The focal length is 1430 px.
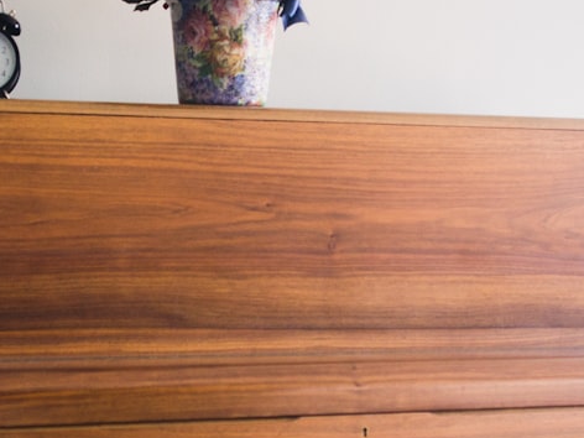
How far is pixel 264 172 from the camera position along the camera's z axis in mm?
2002

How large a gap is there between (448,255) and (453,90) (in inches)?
23.3

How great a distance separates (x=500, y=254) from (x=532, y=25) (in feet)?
2.26

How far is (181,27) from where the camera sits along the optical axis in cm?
206

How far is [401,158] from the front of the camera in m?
2.10

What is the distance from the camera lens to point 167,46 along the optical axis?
2.40 metres

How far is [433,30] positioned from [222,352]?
912 millimetres

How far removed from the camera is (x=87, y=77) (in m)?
2.34

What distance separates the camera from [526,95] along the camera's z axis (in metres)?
2.66

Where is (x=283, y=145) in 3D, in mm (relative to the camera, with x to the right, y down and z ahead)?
(-11, -103, 2021)

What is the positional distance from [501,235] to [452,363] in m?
0.34

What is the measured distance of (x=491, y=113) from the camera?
2.66 meters

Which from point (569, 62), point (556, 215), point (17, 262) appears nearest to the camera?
point (17, 262)

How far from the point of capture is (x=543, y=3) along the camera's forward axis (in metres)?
2.68

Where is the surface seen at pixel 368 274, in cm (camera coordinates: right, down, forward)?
(11, 8, 204)

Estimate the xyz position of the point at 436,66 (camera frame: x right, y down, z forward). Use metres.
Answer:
(0.26, -0.27, 2.59)

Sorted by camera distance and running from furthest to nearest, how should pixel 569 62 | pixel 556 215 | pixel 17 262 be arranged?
pixel 569 62 → pixel 556 215 → pixel 17 262

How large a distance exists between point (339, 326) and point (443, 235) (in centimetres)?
22

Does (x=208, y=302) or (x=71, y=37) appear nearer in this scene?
(x=208, y=302)

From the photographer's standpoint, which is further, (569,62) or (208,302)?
(569,62)

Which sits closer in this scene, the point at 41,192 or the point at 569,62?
the point at 41,192

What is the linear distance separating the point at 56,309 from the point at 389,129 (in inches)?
22.3

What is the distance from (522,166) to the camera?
217cm
